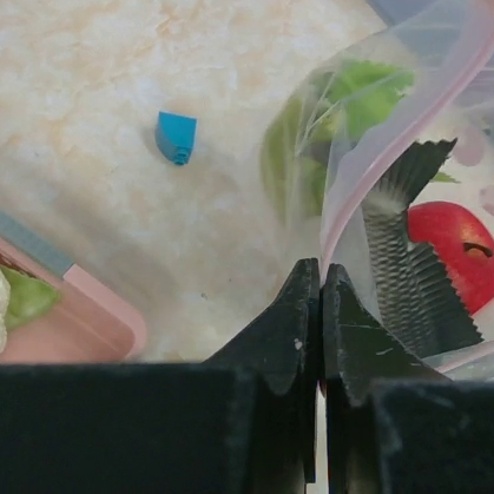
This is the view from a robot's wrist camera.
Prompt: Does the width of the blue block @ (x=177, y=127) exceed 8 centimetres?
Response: No

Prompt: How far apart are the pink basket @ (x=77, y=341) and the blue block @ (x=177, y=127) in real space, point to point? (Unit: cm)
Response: ~18.4 centimetres

